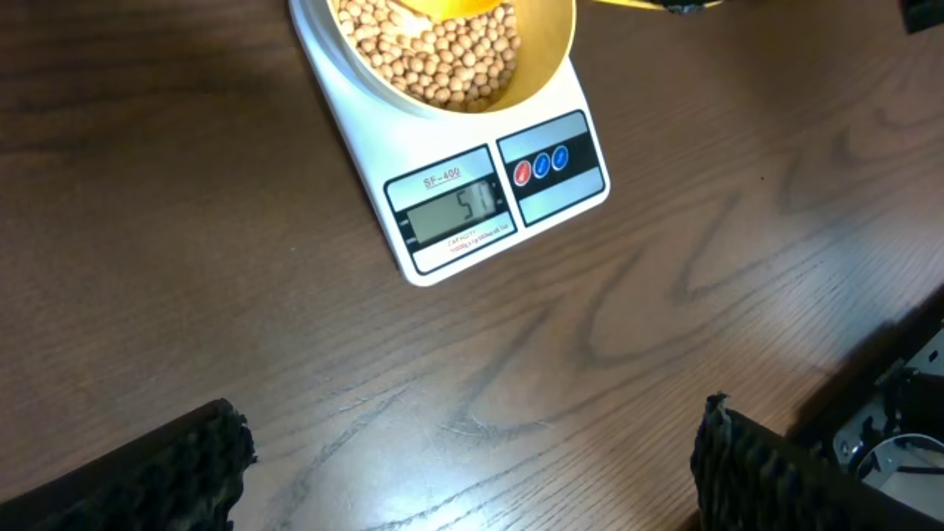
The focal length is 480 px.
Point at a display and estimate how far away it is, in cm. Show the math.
Position in the image: (463, 207)
Edge pixels: (413, 227), (491, 196)
Apparent size = sqrt((491 - 413)^2 + (227 - 196)^2) = 84 px
Physical size: about 5.0 cm
Distance = focal length * physical size / apparent size = 480 * 5.0 / 84 = 28.6 cm
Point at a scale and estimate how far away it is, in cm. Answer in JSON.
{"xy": [477, 182], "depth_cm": 27.7}
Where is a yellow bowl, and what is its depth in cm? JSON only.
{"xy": [539, 67], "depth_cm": 25.4}
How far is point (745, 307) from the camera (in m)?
0.38
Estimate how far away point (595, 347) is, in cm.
32.6
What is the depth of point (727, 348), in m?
0.37
